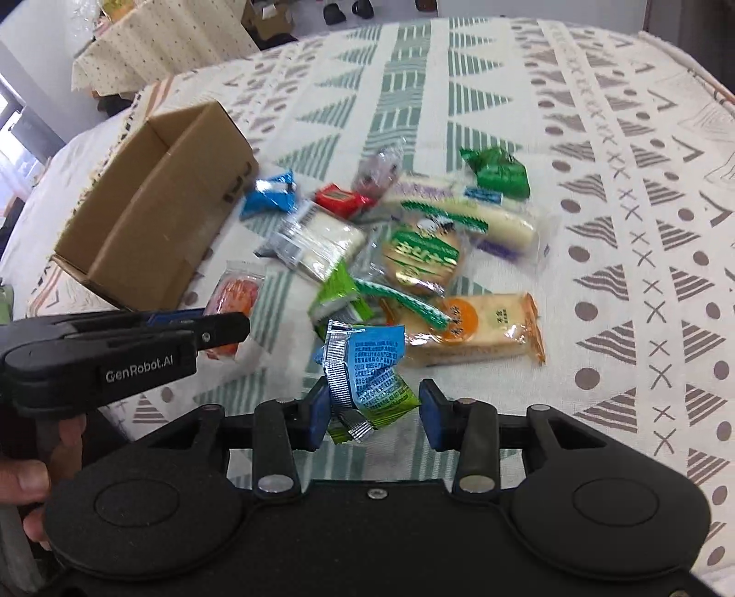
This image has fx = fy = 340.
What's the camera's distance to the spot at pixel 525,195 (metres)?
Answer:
0.252
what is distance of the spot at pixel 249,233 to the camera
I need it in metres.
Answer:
0.307
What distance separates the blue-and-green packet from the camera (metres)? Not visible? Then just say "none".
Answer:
0.132
